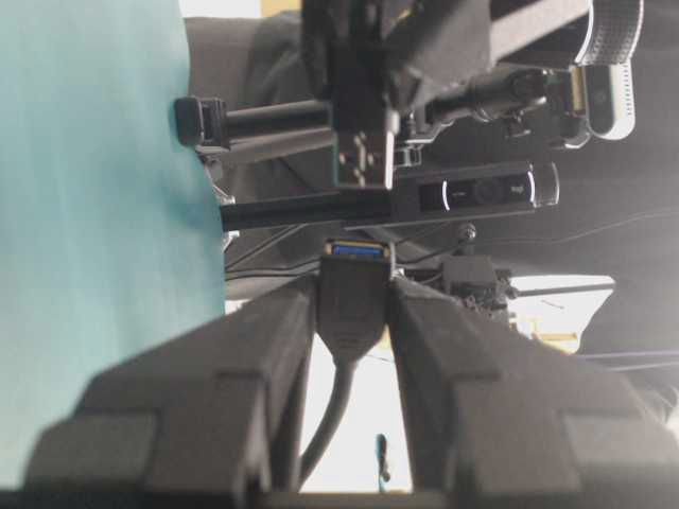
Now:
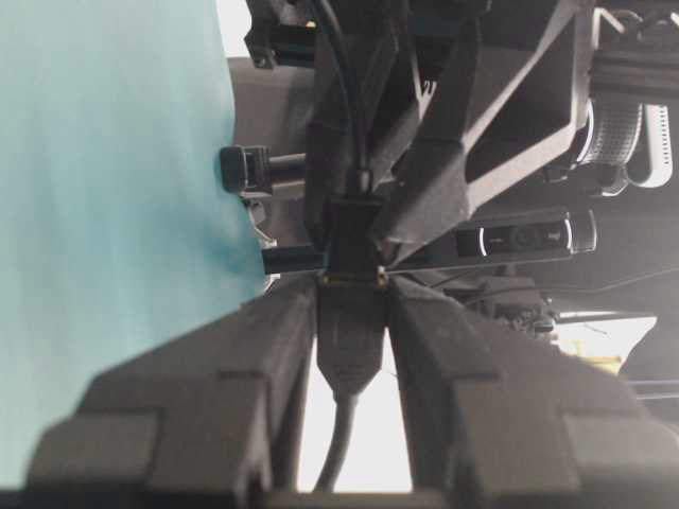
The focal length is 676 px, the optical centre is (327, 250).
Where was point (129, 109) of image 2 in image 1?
[75, 54]
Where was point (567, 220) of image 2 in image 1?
[530, 173]
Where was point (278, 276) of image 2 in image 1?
[237, 233]
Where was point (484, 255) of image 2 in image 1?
[447, 209]
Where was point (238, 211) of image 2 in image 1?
[194, 166]
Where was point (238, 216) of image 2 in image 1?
[194, 172]
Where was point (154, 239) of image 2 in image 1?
[105, 193]
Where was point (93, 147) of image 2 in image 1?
[36, 93]
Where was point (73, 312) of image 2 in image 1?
[18, 268]
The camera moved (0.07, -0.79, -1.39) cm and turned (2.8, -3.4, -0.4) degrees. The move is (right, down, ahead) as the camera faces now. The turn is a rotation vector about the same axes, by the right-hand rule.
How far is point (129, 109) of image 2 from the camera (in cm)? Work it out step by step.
Same point in image 1: (75, 54)
Lens distortion: small
With the camera's turn undone = (75, 54) rotated by (-2.8, 3.4, 0.4) degrees = (124, 91)
Disparity in y = 91 - 109 = -18 px
Pixels from centre = 91 - 250 = -159 px
Depth = (focal length × move down - pixels from centre × move ahead) / disparity = (676 × (-0.79) - (-159) × (-1.39)) / (-18) = (-534.04 - 221.01) / (-18) = -755.05 / (-18) = 41.9 cm
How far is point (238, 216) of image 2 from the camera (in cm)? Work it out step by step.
Same point in image 1: (194, 172)
Lens distortion: small
With the camera's turn undone = (194, 172) rotated by (-2.8, 3.4, 0.4) degrees = (236, 205)
Disparity in y = 205 - 216 = -11 px
Pixels from centre = 205 - 250 = -45 px
Depth = (focal length × move down - pixels from centre × move ahead) / disparity = (676 × (-0.79) - (-45) × (-1.39)) / (-11) = (-534.04 - 62.55) / (-11) = -596.59 / (-11) = 54.2 cm
